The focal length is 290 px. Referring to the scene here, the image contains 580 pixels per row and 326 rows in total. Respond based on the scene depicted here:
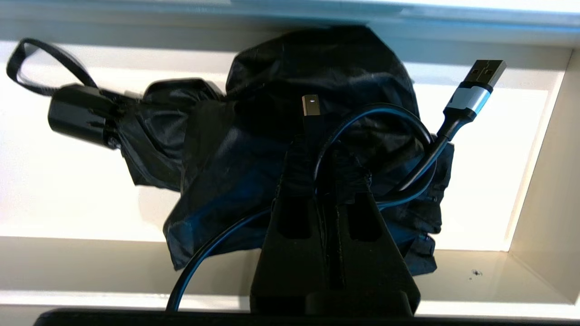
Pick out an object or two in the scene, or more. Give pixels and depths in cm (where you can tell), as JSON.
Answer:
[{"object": "thin cable", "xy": [427, 163]}, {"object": "USB plug", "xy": [482, 77], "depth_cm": 13.0}]

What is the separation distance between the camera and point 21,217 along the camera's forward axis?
24.6 cm

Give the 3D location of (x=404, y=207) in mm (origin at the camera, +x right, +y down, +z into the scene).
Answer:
(62, 24, 158)

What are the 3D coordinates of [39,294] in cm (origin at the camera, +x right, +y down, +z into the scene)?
(-17.1, 8.9, 19.7)

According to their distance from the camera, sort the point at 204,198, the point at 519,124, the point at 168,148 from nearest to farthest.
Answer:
the point at 204,198 < the point at 168,148 < the point at 519,124

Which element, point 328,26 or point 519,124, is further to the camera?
point 519,124

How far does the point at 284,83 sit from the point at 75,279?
0.21 meters

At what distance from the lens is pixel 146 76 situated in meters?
0.21

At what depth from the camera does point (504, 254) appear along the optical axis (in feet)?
0.84

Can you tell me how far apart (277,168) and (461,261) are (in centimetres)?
20.5

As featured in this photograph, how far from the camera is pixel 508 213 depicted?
245 millimetres

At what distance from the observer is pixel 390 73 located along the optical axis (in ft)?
0.45

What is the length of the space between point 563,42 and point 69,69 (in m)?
0.34

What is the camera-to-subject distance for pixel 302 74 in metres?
0.14

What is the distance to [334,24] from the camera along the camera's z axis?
0.14 metres

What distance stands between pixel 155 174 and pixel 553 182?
289mm

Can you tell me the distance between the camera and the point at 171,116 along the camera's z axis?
0.17 m

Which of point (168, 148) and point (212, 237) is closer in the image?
point (212, 237)
